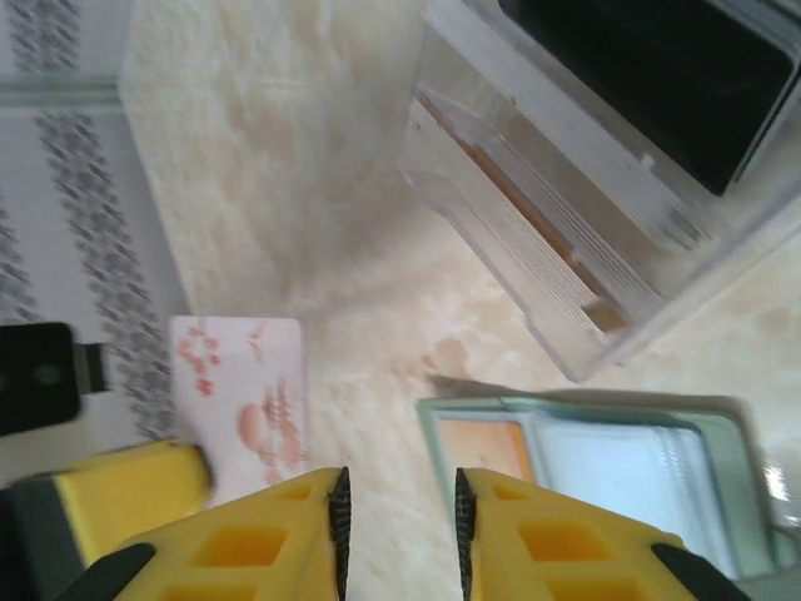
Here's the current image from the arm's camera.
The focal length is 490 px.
Question: how far ahead of the gripper tips is the orange card near (481, 451) along its axis
Roughly is fine.
Answer: About 0.14 m.

Question: How big is the sideways gap from the hand to the orange card near (481, 451), and which way? Roughly is fine.
Answer: 0.04 m right.

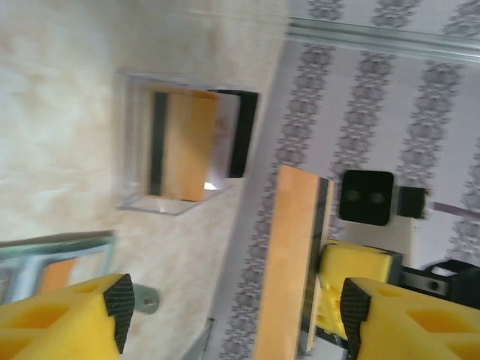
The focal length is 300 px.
Question: how far ahead of the gripper tips is the orange credit card near (289, 255) along its axis
Roughly is fine.
Answer: About 0.02 m.

Question: How big is the sideways gap from the hand to the orange credit card near (289, 255), and which way? Roughly is fine.
Answer: 0.02 m right.

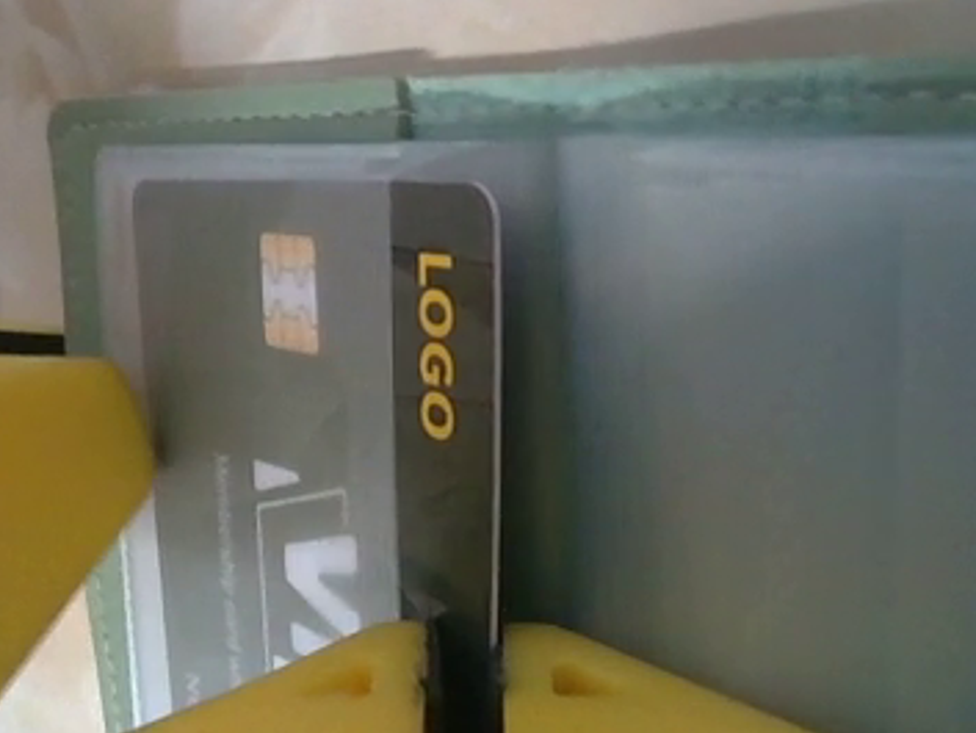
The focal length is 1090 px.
Question: How big is the sideways gap from the hand to the card holder near (908, 507), and which way? Roughly is fine.
Answer: 0.03 m right.

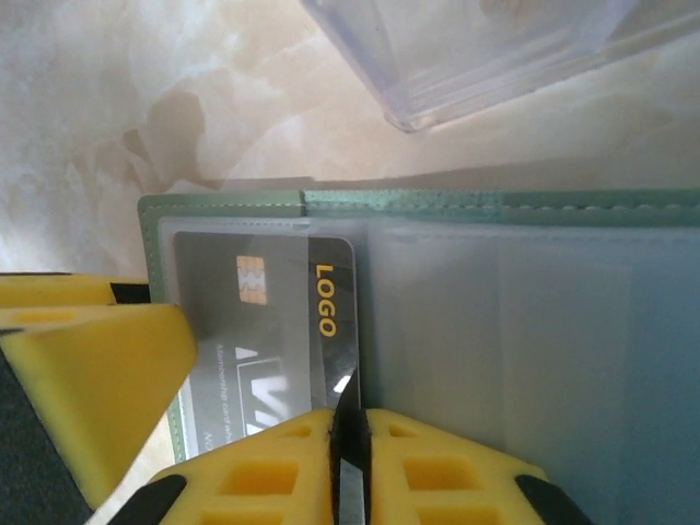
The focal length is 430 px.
Question: How big is the sideways gap from the hand to the card holder near (219, 205), and which way? Roughly is fine.
Answer: 0.03 m left.

